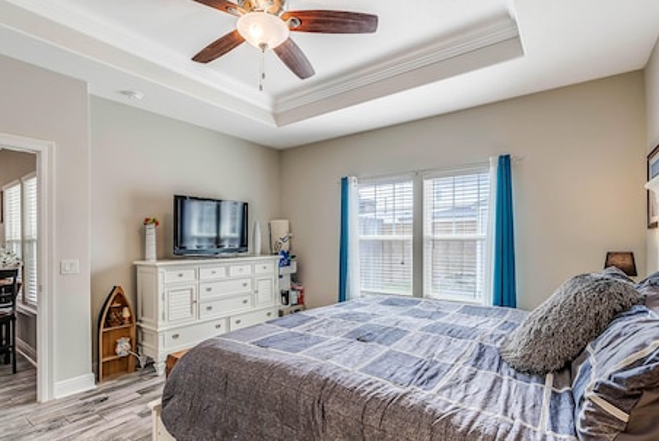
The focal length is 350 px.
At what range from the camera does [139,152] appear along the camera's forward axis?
371cm

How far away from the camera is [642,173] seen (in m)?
2.68

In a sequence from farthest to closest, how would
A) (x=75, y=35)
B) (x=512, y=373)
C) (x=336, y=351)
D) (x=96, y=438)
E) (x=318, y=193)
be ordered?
(x=318, y=193), (x=75, y=35), (x=96, y=438), (x=336, y=351), (x=512, y=373)

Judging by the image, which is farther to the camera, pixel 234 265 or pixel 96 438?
pixel 234 265

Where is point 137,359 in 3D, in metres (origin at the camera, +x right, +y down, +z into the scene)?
(-1.86, 1.38, 3.45)

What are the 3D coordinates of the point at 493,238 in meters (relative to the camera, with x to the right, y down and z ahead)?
(1.56, 0.19, 3.24)

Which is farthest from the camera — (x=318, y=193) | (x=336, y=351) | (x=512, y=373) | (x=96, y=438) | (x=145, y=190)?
(x=318, y=193)

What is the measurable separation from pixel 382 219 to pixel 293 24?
2531 millimetres

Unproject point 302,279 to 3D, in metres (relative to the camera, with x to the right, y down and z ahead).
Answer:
(-0.36, 0.84, 4.82)

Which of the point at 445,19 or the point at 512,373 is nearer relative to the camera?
the point at 512,373

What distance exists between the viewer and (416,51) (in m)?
2.97

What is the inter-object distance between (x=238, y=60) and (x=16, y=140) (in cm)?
176

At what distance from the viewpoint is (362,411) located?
1.11 metres

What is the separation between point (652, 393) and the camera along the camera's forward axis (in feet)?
2.41

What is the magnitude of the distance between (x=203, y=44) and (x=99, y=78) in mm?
888

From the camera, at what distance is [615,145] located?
2790mm

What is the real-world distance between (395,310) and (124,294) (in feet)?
8.77

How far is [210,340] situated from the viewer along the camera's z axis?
5.83ft

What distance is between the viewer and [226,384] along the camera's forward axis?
4.81 feet

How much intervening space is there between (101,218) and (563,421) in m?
3.81

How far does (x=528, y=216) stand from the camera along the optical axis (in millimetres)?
3155

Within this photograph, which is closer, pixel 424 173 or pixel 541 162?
pixel 541 162

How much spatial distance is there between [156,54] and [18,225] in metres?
2.99
